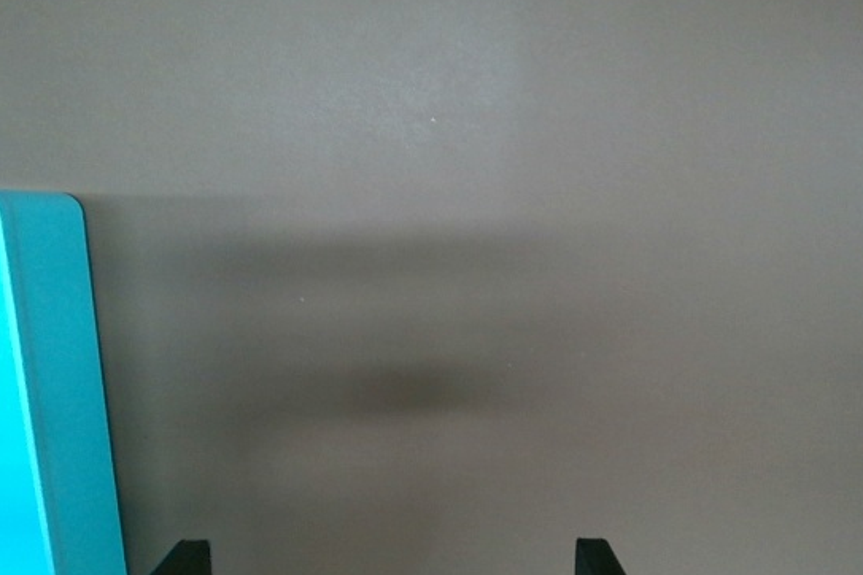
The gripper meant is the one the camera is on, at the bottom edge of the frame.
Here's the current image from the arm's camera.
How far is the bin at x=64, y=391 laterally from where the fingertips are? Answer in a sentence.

Taken left-right from the claw, the bin at x=64, y=391 is located 20.9 cm left.

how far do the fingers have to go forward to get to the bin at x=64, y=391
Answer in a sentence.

Only counting the approach direction, the bin at x=64, y=391 is forward of the fingertip plane by 19.8 cm.

